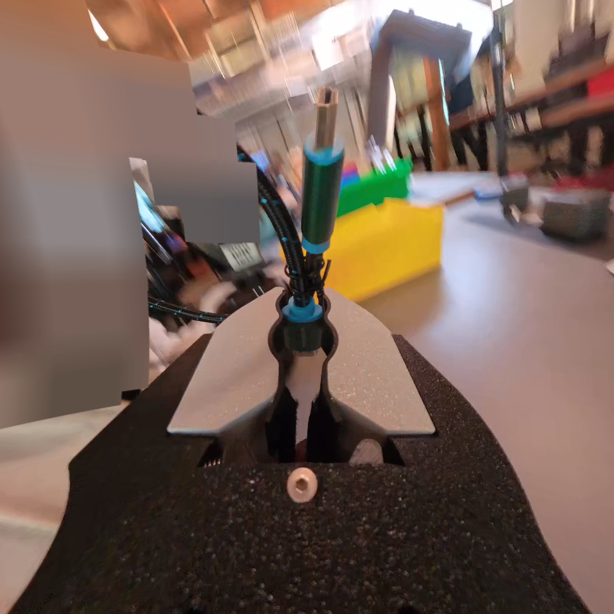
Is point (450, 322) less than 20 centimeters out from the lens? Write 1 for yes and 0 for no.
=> 0
